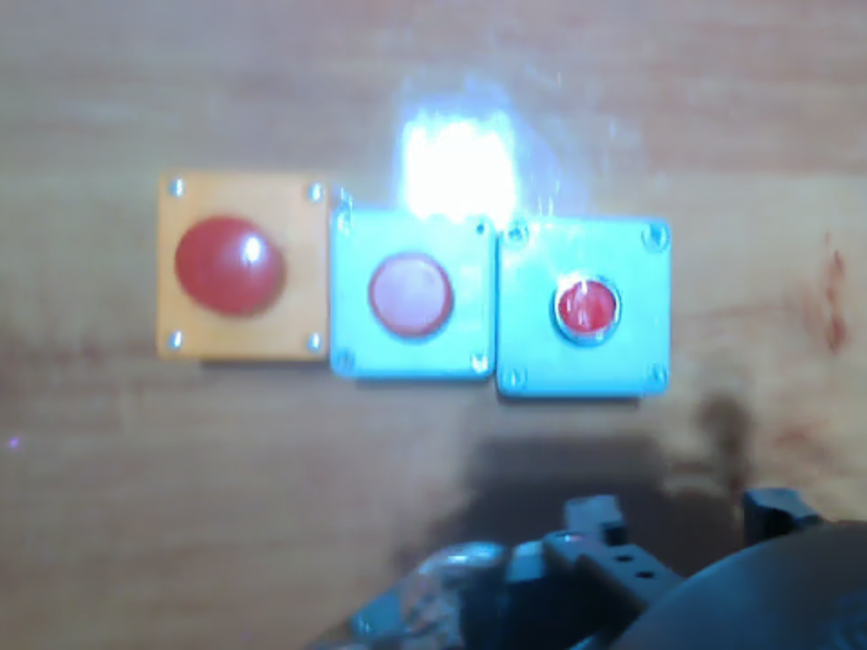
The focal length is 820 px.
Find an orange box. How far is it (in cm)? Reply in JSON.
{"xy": [280, 201], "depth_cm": 35.6}
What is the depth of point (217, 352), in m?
0.355
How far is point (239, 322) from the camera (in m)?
0.354
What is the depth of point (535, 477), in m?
0.432
